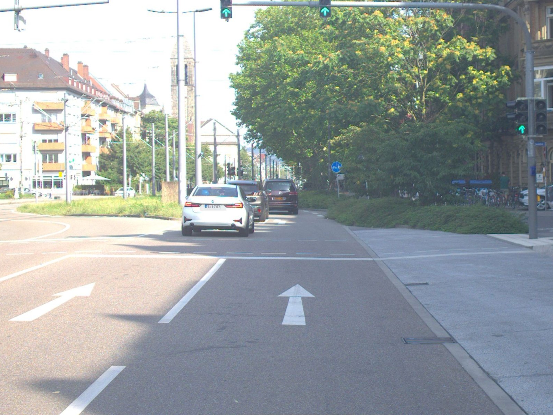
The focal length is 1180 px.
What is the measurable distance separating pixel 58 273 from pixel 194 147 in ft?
99.3

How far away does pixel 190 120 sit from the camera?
48695 millimetres

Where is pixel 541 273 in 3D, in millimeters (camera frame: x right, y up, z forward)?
(4022, -1000, 17963)

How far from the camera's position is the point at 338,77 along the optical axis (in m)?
67.0

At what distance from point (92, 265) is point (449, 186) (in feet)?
61.5

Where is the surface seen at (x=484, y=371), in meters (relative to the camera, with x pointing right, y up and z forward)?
(1.72, -1.34, 9.75)

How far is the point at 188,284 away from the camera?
17.2 m

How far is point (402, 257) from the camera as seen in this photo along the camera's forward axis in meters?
22.8

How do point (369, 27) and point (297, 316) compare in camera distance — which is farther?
point (369, 27)

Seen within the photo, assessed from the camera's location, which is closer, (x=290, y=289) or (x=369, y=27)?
(x=290, y=289)

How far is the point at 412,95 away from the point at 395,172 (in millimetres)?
29664

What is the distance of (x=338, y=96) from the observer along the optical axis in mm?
68538

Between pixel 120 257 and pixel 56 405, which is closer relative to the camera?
pixel 56 405

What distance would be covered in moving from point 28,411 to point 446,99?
68666 millimetres

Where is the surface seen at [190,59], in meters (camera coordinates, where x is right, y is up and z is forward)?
(-3.52, 6.02, 48.63)

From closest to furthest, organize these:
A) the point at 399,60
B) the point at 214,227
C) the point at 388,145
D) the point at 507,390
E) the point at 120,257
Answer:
the point at 507,390 < the point at 120,257 < the point at 214,227 < the point at 388,145 < the point at 399,60

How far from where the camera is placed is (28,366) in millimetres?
9859

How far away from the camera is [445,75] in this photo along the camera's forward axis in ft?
218

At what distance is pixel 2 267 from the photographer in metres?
20.4

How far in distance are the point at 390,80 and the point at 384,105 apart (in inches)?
158

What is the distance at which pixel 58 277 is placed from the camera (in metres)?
18.2

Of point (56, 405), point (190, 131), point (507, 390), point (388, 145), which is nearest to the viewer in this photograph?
point (56, 405)

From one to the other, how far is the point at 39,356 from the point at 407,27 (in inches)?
2315
